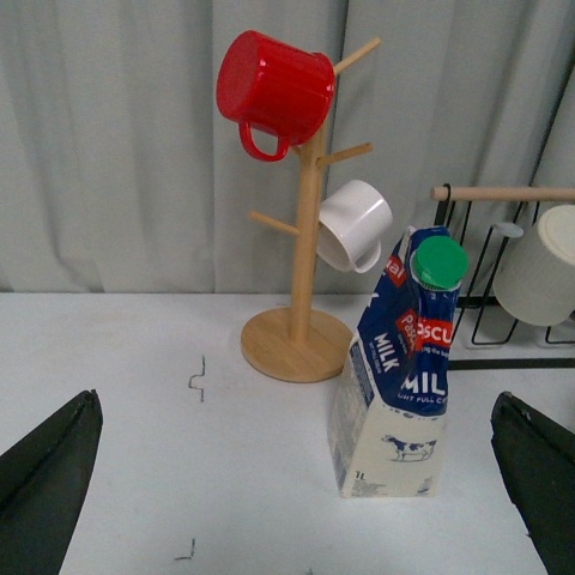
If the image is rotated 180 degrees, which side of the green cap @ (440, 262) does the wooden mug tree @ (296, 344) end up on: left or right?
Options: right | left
right
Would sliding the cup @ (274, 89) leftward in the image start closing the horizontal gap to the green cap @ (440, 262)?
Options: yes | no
no
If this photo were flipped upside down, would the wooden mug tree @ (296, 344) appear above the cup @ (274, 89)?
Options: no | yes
yes
